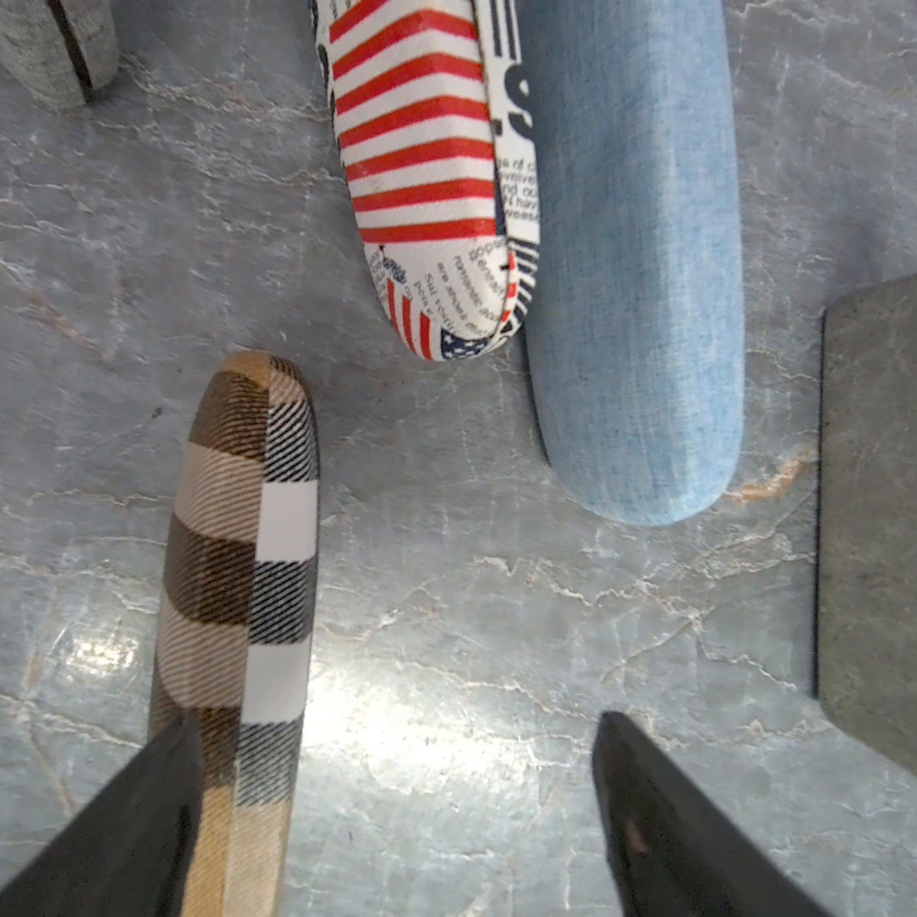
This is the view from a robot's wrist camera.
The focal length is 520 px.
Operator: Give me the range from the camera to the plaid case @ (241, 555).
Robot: Its depth is about 10.6 cm.
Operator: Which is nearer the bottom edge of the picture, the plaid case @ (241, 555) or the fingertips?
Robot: The fingertips are closer to the bottom edge than the plaid case @ (241, 555).
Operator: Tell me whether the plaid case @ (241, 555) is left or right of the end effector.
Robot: My answer: left.
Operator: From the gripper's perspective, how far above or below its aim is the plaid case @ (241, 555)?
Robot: Moving 2.2 cm up aligns it.
